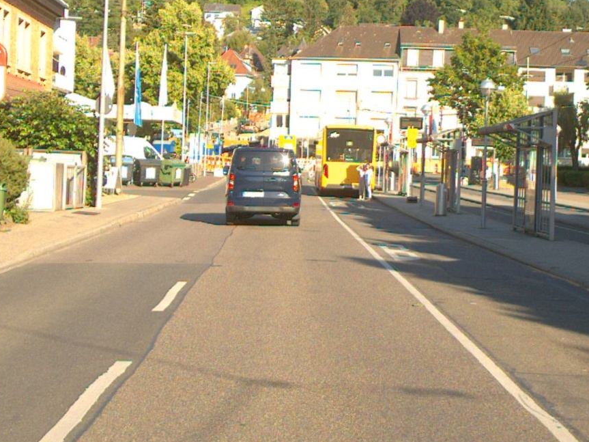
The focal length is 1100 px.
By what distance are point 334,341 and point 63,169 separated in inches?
863

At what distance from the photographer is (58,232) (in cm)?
2340

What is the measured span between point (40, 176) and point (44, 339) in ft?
66.5

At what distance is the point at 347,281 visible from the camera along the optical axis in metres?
15.1

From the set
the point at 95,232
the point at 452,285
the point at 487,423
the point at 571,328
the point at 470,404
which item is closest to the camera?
the point at 487,423

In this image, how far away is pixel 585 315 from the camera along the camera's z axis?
12.1 m

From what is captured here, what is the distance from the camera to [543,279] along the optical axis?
1634 cm

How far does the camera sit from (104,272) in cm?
1609

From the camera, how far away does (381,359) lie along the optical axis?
9.13 meters

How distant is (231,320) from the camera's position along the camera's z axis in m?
11.2

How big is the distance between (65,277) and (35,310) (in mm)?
3707

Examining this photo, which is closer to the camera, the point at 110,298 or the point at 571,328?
the point at 571,328

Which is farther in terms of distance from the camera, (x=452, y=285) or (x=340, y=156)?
(x=340, y=156)

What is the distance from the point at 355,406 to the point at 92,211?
25166 mm

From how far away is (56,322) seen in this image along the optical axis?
10992 millimetres

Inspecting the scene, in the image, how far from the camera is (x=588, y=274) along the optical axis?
16504 mm

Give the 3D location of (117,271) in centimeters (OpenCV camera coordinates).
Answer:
(-258, 70, 1622)

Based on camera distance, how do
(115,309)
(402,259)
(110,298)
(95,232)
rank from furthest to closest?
1. (95,232)
2. (402,259)
3. (110,298)
4. (115,309)

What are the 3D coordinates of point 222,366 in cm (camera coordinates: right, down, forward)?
(-56, 107, 860)

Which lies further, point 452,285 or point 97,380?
point 452,285

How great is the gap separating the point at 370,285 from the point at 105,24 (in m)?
21.0

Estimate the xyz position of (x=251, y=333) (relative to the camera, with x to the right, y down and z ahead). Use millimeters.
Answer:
(-409, 1023, 10659)

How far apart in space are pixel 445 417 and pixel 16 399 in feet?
9.36
